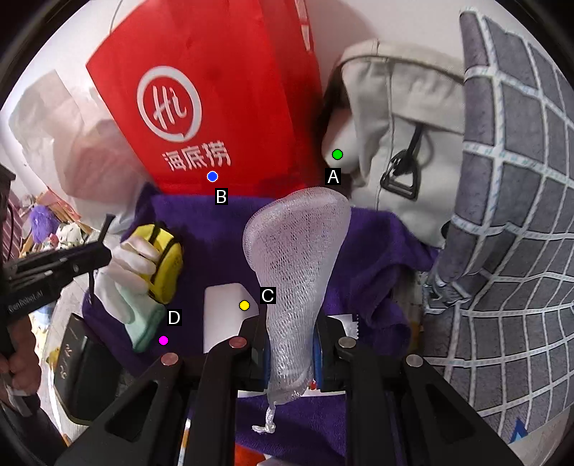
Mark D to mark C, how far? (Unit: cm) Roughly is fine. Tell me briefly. 12 cm
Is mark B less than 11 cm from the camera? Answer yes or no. No
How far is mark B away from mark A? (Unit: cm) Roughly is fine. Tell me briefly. Best guess: 13 cm.
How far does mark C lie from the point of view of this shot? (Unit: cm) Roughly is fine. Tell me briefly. Roughly 14 cm from the viewpoint.
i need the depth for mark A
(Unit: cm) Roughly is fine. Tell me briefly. Roughly 19 cm from the viewpoint.
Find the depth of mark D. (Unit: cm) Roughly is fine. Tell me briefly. 18 cm or so.
